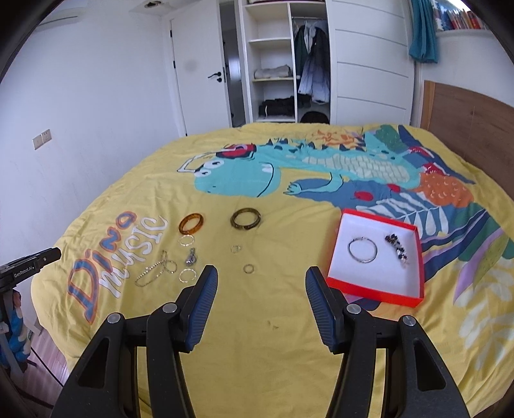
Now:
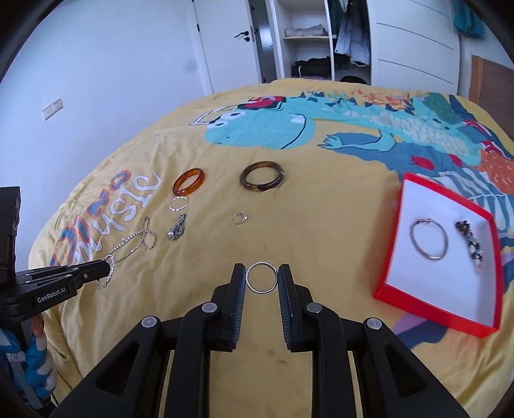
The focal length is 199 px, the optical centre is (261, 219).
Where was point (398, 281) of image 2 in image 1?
[339, 277]
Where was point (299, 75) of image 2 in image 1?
[266, 114]
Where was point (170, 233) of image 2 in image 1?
[188, 262]
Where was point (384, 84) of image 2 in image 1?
[342, 119]
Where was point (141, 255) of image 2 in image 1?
[168, 278]
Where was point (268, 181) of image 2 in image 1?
[251, 222]
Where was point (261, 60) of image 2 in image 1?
[232, 100]
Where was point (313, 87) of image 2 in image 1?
[278, 130]
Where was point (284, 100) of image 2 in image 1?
[255, 149]
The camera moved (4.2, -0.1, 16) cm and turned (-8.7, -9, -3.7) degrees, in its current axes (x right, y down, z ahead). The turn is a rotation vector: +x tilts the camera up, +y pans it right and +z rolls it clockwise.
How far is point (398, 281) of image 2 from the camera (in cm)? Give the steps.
Match in image 1: (339, 277)
Lens distortion: too large to triangulate
Depth by eye ≈ 18.6 cm
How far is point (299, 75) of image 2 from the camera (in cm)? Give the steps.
Match in image 1: (266, 114)
Lens distortion: too large to triangulate
Depth by eye ≈ 127.1 cm
